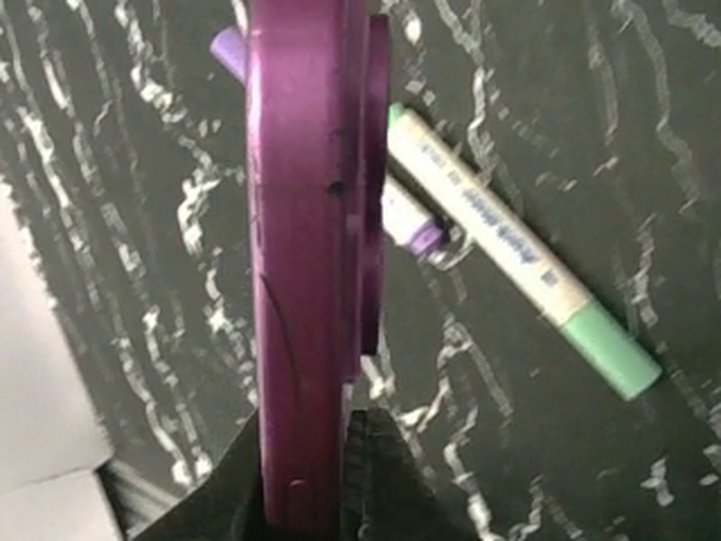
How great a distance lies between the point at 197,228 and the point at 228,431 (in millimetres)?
132

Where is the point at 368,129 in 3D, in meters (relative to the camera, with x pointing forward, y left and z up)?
(0.104, -0.001, 0.015)

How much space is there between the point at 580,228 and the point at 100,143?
313 mm

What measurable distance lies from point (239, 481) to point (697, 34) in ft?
0.591

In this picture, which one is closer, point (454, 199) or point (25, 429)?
point (454, 199)

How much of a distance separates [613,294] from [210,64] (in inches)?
8.00

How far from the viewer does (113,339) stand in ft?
2.067

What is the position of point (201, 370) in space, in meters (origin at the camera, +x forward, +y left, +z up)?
(0.546, 0.089, -0.056)

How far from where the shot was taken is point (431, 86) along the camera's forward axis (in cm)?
31.6

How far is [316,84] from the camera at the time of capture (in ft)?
0.262

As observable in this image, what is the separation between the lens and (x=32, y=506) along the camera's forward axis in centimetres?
72.2

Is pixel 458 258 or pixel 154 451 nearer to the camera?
pixel 458 258

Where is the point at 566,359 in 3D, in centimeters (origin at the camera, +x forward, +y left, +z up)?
(31.8, -6.7, -2.9)

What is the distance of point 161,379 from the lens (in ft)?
1.948

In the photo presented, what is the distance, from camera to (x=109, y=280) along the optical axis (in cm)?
59.2

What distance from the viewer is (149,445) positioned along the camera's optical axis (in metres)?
0.663

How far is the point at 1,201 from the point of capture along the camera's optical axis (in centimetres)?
68.1

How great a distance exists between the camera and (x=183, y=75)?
42.9 cm

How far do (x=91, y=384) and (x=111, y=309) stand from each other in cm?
11.8

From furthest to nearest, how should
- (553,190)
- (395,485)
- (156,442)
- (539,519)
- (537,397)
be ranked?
1. (156,442)
2. (539,519)
3. (537,397)
4. (553,190)
5. (395,485)

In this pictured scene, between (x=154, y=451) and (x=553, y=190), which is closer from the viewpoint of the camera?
(x=553, y=190)

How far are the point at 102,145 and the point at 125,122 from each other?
0.037m

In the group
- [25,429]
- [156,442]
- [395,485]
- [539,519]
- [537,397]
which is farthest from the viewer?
[25,429]
